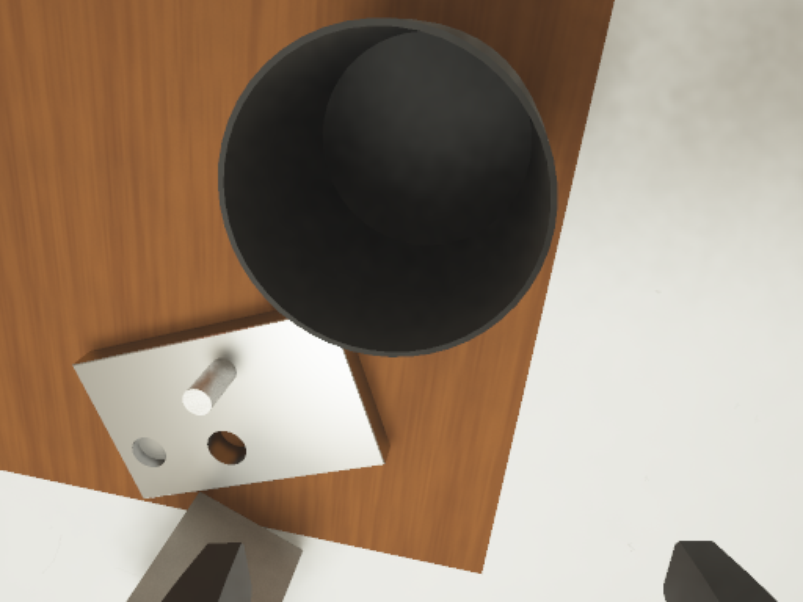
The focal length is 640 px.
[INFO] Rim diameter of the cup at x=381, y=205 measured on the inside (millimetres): 82 mm
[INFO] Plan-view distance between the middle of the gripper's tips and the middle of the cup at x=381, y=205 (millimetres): 64 mm
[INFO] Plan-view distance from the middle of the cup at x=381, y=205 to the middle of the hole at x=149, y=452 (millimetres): 193 mm
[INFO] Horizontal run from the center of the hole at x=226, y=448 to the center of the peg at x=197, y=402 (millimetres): 41 mm
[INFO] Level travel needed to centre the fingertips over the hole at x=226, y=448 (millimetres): 138 mm
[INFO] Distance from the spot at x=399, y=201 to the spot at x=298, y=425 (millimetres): 109 mm
